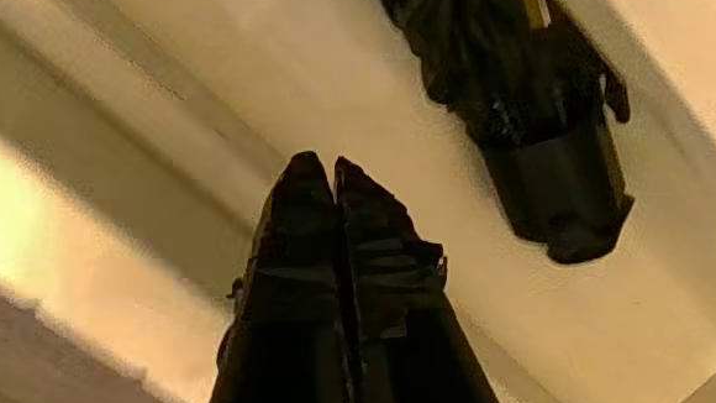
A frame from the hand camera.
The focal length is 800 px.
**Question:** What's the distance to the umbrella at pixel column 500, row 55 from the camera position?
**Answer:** Approximately 22 cm.

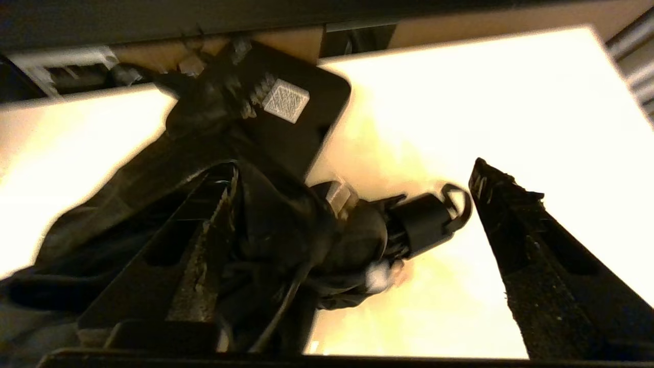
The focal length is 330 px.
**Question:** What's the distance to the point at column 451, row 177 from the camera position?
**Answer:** Approximately 25 cm.

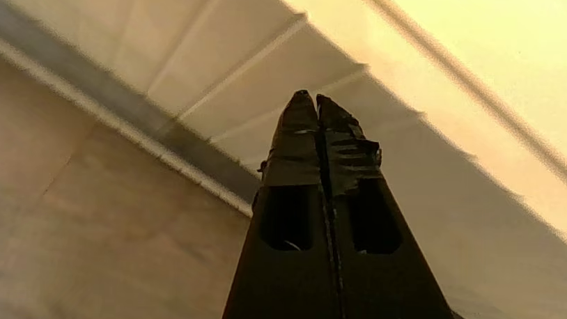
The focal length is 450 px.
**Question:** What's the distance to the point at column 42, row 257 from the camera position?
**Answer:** Approximately 46 cm.

